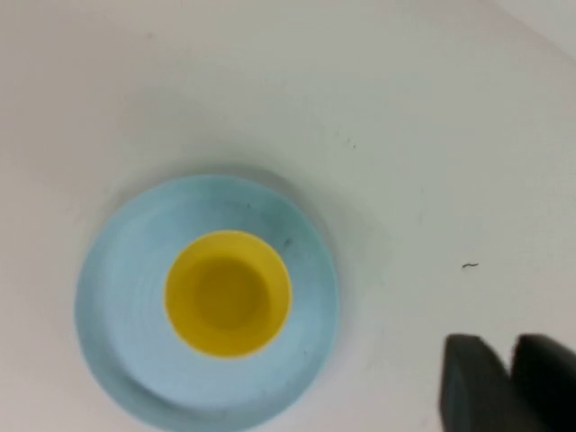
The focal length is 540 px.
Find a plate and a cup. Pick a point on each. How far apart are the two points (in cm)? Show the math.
Plate: at (118, 298), depth ~ 40.5 cm
Cup: at (229, 292), depth ~ 39.6 cm
Offset in the image plane ~ 8.4 cm
Depth offset = 40.5 - 39.6 = 0.9 cm
Straight-line distance = sqrt(offset in the image plane**2 + depth offset**2) = sqrt(8.4**2 + 0.9**2) = 8.4 cm
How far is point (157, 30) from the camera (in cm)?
42.6
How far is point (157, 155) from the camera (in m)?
0.418
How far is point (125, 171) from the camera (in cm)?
41.4
